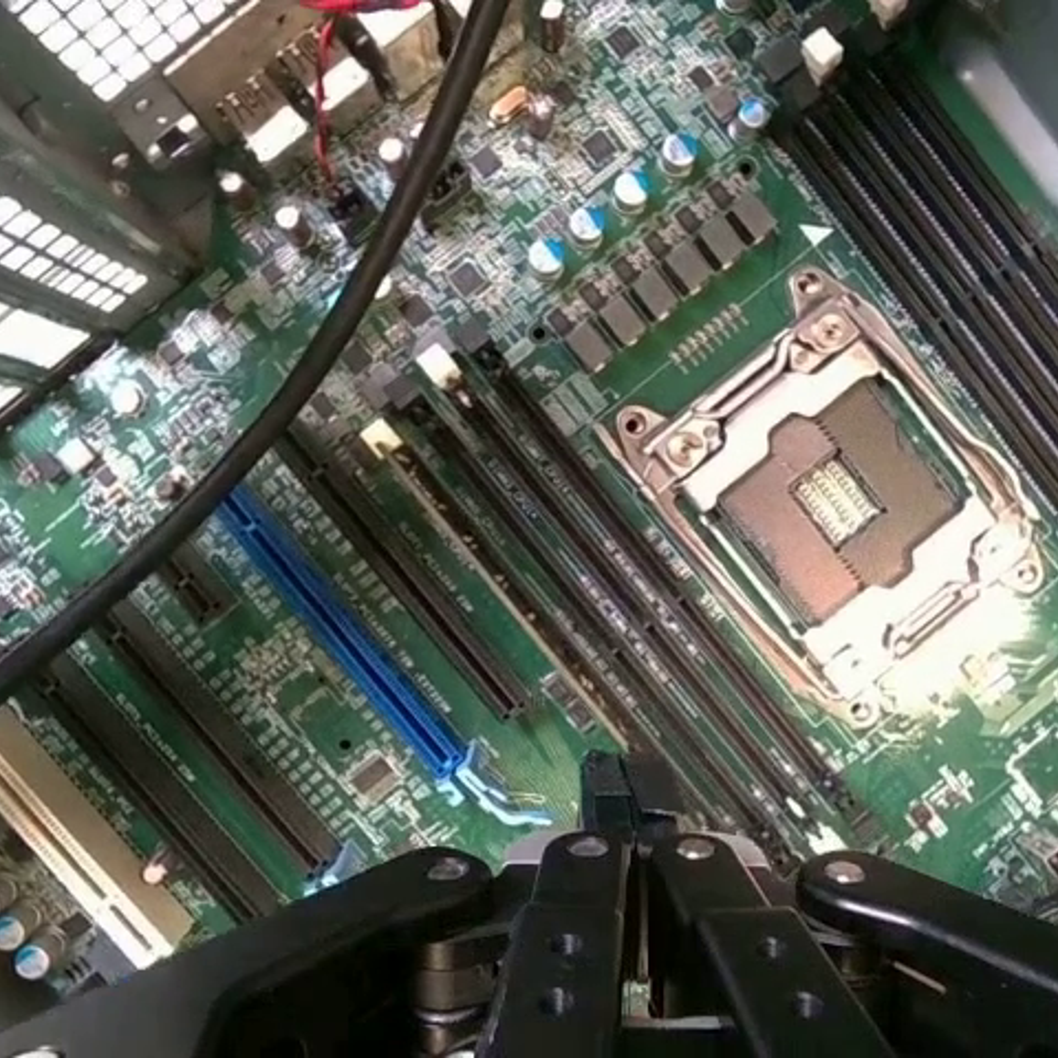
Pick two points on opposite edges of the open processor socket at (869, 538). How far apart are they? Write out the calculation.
Real size ≈ 8.4 cm
Edges: (734, 374), (944, 629)
Size in the image = sqrt((944 - 734)^2 + (629 - 374)^2) = 330 px
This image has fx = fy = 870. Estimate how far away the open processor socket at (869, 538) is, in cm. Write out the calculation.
Depth = focal length * real size / size in the image = 870 * 8.4 / 330 = 22.1 cm
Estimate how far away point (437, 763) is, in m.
0.209
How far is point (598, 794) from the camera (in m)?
0.140
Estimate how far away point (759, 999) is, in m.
0.075
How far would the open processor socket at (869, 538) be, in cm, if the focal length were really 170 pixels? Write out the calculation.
Depth = focal length * real size / size in the image = 170 * 8.4 / 330 = 4.3 cm
